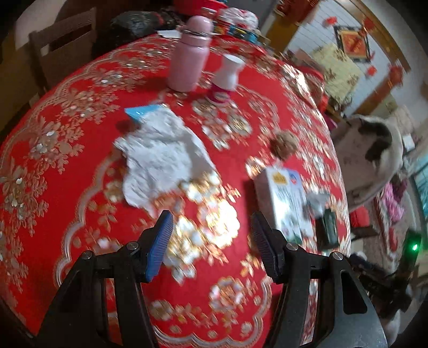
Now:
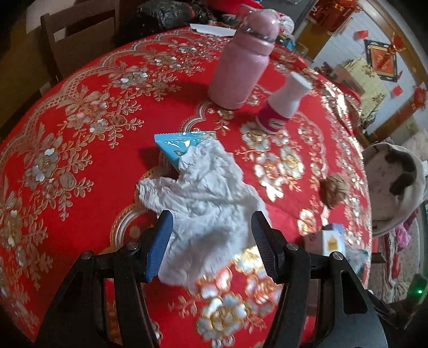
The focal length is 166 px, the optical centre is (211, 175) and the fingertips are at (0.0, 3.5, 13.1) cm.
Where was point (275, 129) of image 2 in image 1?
[221, 101]
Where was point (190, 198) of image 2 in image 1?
[146, 139]
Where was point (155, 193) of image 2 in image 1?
[124, 140]
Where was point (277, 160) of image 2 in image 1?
[224, 123]
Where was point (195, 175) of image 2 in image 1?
[149, 125]
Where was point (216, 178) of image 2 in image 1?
[163, 126]
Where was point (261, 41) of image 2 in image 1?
[197, 37]
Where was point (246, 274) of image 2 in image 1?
[197, 203]
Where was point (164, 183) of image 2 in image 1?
[131, 135]
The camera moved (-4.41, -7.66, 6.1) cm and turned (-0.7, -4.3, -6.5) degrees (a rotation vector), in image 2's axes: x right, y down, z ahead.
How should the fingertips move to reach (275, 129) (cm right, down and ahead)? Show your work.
In image 1: (221, 101)
Lens distortion: too large to triangulate
Estimated depth ≈ 25.4 cm
Right of the camera ≈ 10.7 cm
Down from the camera ≈ -7.6 cm
From the fingertips = (right, down, depth) - fingertips = (10.7, -7.6, 25.4) - (0.0, 3.5, 13.1) = (10.7, -11.1, 12.3) cm
Between the fingers? no
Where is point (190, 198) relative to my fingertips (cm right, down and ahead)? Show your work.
In image 1: (146, 139)
Lens distortion: too large to triangulate
Estimated depth ≈ 14.1 cm
Right of the camera = (x - centre x) · depth / focal length = (190 - 211) · 14.1 / 166 = -1.8 cm
Down from the camera = (y - centre y) · depth / focal length = (198 - 175) · 14.1 / 166 = 2.0 cm
From the fingertips = (right, down, depth) - fingertips = (-1.8, 2.0, 14.1) - (0.0, 3.5, 13.1) = (-1.8, -1.5, 1.0) cm
Between the fingers? maybe
